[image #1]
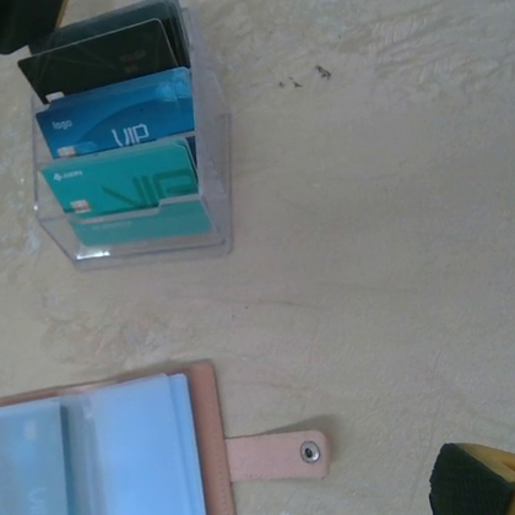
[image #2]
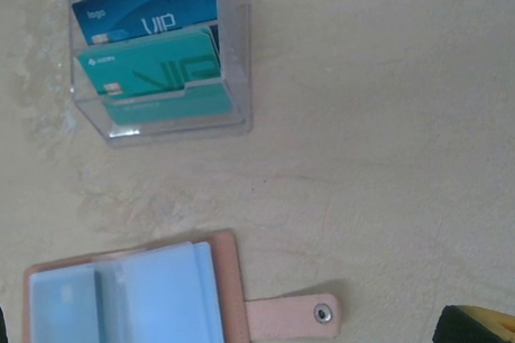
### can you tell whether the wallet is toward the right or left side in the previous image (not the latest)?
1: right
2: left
2

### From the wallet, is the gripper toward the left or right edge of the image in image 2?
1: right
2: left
1

